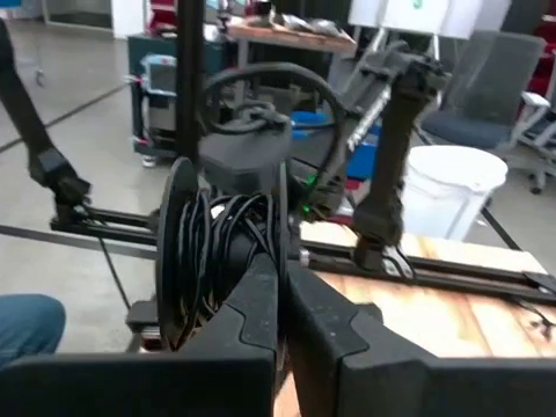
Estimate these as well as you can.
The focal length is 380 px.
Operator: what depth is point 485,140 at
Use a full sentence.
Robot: In this image, the depth of point 485,140 is roughly 253 centimetres.
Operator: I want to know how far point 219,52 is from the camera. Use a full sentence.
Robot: Point 219,52 is at a depth of 226 centimetres.
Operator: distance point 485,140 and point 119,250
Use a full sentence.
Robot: In the real scene, point 485,140 and point 119,250 are separated by 234 centimetres, point to point.
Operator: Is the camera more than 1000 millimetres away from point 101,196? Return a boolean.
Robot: true
